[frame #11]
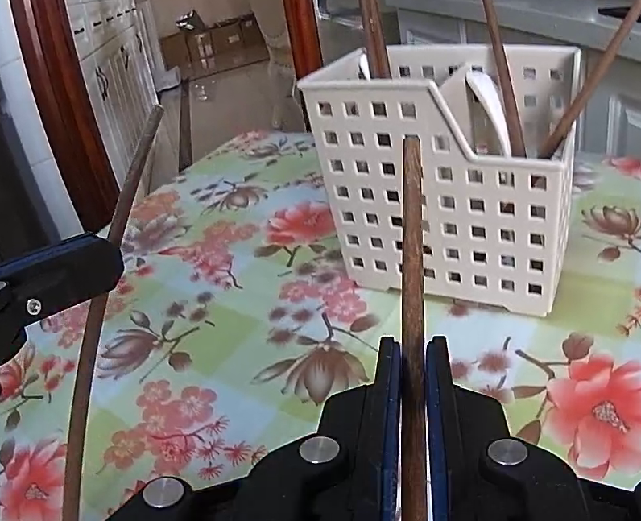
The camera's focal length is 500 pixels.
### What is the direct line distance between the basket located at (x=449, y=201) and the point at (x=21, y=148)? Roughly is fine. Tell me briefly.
It's about 1372 millimetres.

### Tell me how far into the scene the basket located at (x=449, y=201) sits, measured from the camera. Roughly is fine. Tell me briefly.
Depth: 270 millimetres.

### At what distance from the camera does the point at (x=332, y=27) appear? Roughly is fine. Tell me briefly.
1419 millimetres, roughly.

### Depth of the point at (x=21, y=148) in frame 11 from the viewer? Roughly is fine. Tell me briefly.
Maybe 1223 millimetres.

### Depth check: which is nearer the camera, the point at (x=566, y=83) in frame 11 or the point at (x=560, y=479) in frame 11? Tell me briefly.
The closer one is the point at (x=560, y=479) in frame 11.

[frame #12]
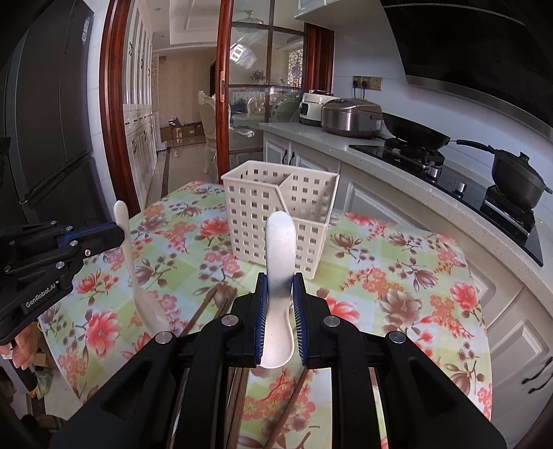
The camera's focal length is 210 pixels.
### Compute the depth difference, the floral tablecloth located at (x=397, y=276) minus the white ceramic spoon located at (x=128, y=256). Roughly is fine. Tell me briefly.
172 millimetres more distance.

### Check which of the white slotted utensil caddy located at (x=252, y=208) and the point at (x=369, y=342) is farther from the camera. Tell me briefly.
The white slotted utensil caddy located at (x=252, y=208) is further.

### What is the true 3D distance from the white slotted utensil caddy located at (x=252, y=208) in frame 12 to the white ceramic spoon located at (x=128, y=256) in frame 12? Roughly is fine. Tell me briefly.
Around 172 millimetres.

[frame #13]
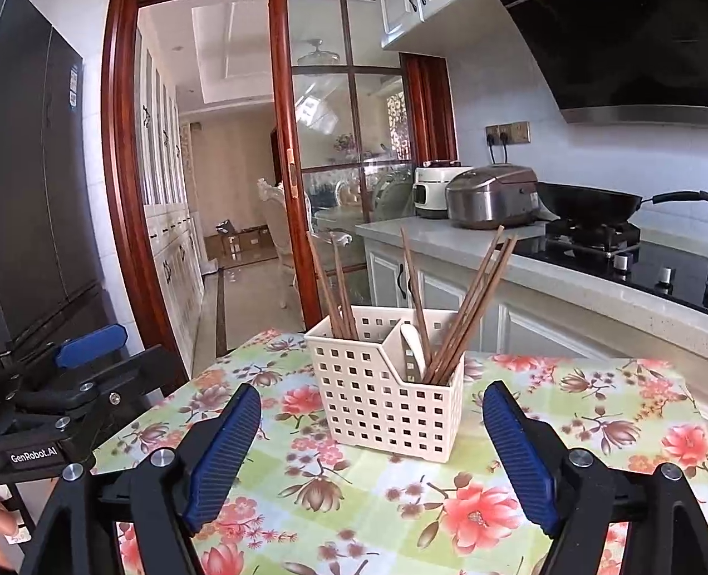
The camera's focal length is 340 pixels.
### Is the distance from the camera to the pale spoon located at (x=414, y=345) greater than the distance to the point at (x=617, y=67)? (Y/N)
N

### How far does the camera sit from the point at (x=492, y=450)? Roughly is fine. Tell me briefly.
330 millimetres from the camera.

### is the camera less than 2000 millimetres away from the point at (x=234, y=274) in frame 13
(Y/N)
N

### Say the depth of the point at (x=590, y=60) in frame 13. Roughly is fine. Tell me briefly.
Close to 630 millimetres.

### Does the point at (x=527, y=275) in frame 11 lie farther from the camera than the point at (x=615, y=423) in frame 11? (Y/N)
Y

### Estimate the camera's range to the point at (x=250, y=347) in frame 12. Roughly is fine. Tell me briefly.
68 millimetres.

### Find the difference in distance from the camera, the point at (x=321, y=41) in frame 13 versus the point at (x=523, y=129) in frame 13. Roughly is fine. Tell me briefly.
by 189 millimetres

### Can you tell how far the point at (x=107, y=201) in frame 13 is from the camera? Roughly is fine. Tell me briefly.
About 1092 millimetres.

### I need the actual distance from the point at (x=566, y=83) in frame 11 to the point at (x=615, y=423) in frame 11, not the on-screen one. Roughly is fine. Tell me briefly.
The distance is about 198 millimetres.

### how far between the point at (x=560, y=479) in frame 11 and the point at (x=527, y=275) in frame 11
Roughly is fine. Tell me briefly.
About 218 millimetres, straight-line.

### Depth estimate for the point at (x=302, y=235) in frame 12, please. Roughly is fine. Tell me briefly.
The depth is 281 millimetres.

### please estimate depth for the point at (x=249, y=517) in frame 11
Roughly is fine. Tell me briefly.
The depth is 67 millimetres.

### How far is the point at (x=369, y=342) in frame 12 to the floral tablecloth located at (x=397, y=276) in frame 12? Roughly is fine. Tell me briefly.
The distance is about 315 millimetres.

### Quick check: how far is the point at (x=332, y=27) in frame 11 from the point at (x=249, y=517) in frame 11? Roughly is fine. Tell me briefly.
Somewhere around 1547 millimetres.

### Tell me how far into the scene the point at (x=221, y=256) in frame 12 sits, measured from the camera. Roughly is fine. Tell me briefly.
364 millimetres or so.

